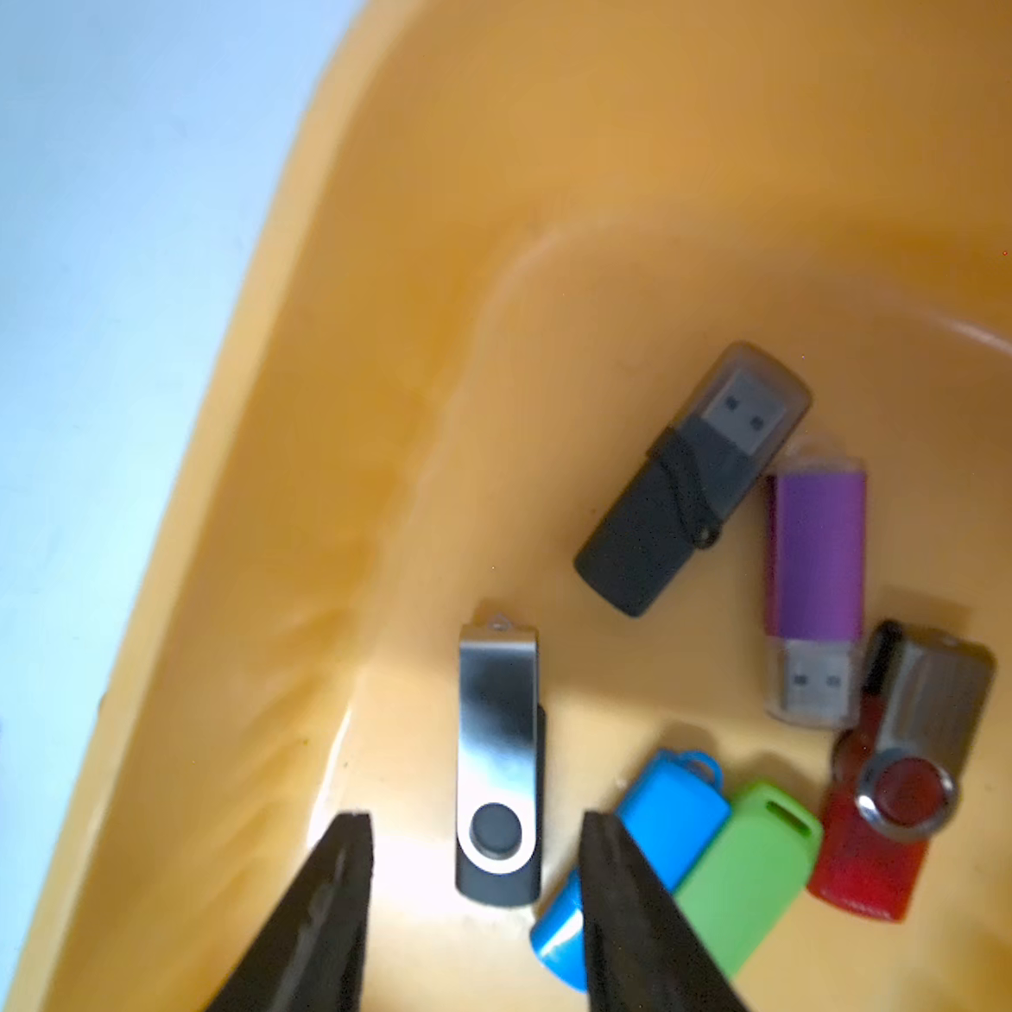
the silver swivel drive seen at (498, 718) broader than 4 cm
No.
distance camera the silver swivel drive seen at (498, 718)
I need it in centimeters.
12.4 cm.
